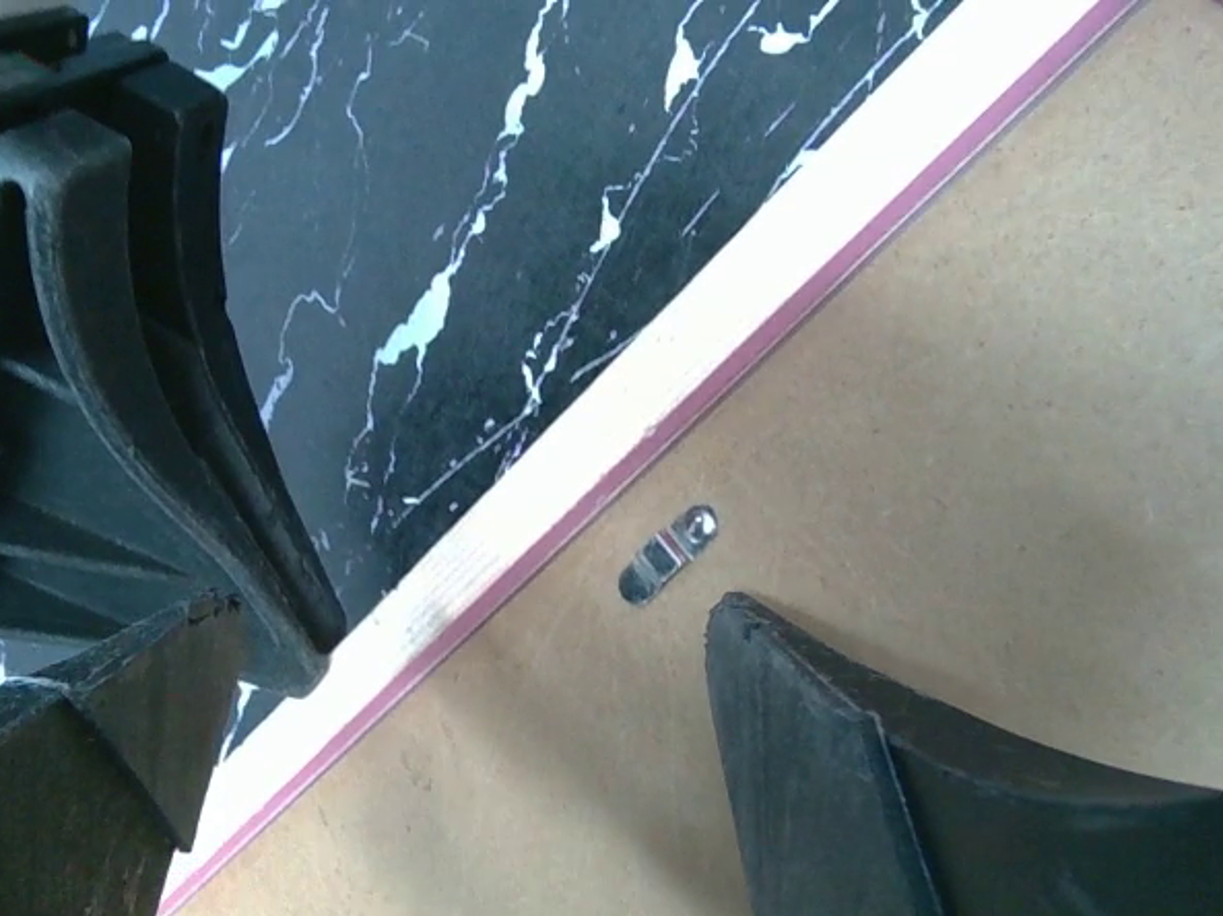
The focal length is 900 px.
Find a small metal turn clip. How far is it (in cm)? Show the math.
Location: (665, 555)
Edges: (623, 596), (712, 507)
Size in the image = √((712 - 623)² + (596 - 507)²) = 126 px
True size ≈ 2.3 cm
Distance from the camera = focal length × true size / size in the image = 900 × 2.3 / 126 = 16.4 cm
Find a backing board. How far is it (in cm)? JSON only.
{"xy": [1040, 415], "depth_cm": 12.8}
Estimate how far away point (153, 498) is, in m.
0.164
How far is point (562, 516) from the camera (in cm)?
17.4
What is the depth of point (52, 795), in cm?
8.9
